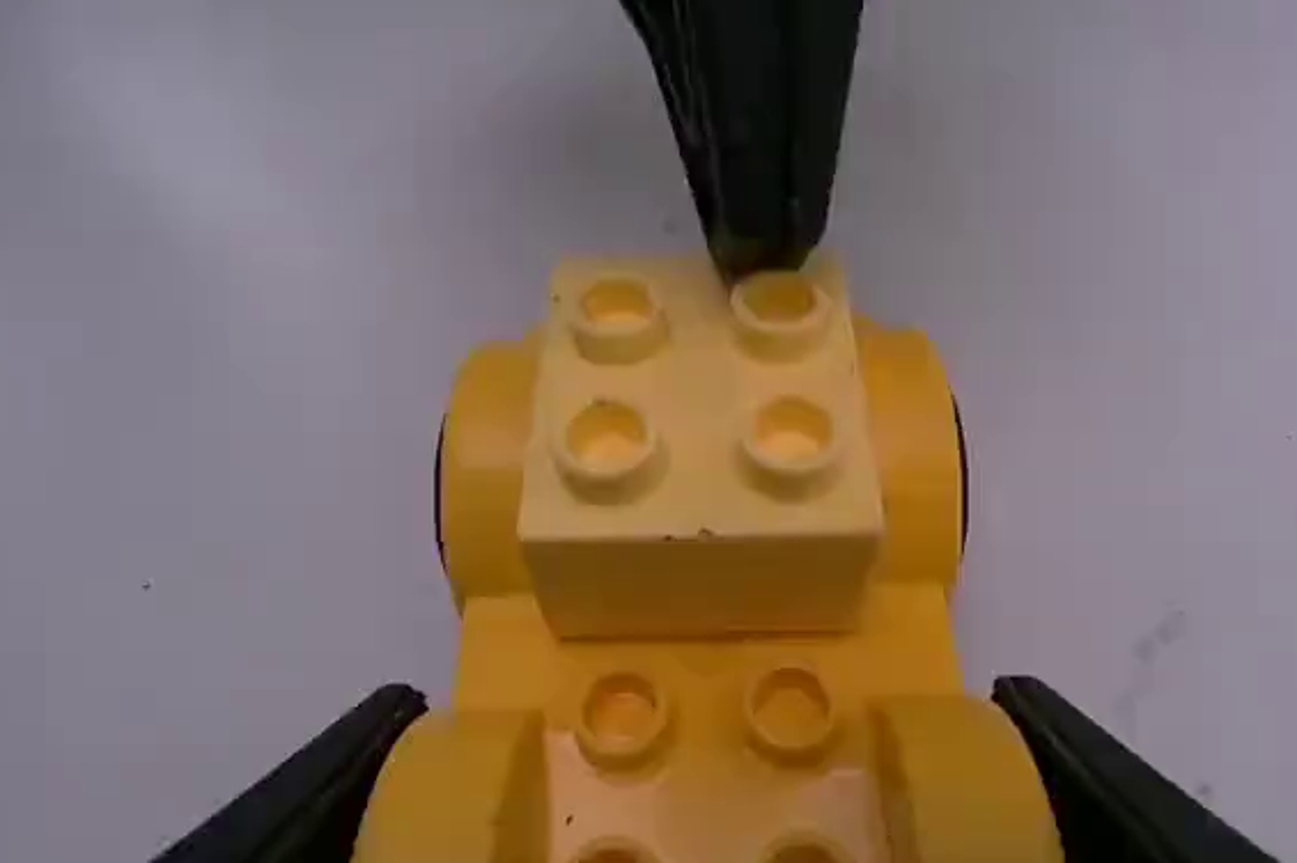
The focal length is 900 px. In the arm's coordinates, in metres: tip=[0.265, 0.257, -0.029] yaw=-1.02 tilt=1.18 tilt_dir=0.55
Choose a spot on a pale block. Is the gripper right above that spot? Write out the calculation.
Pale block: at (701, 512)
Spot straight below the gripper: (716, 735)
Error right in the image ≈ -0.001 m
Error up in the image ≈ 0.009 m
Image right, in the arm's axes = (cos(yaw), sin(yaw)) = (cos(-1.02), sin(-1.02)) = (0.523, -0.852)
Image up, in the arm's axes = (-sin(yaw), cos(yaw)) = (0.852, 0.523)
Move = error right × image right + error up × image up = -0.001 × (0.523, -0.852) + 0.009 × (0.852, 0.523) = (0.007, 0.006) m
Goal = tip + move = (0.265, 0.257) + (0.007, 0.006) = (0.272, 0.263) m
Length of the move = √(0.007² + 0.006²) = 0.009 m
Lined up (within 0.02 m)? 0.009 < 0.02, so yes
